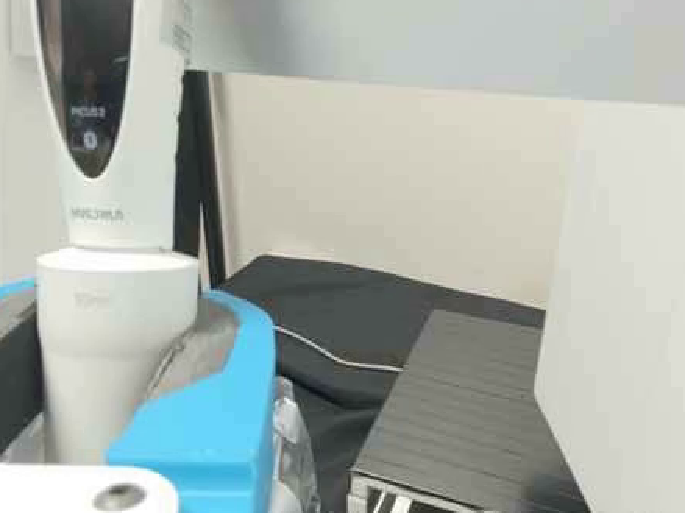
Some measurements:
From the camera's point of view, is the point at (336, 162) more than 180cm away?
no
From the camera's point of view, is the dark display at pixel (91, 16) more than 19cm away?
no
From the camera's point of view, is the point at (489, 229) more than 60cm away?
yes
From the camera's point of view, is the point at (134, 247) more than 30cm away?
no
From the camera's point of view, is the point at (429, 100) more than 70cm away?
yes
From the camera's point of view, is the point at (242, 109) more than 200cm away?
no
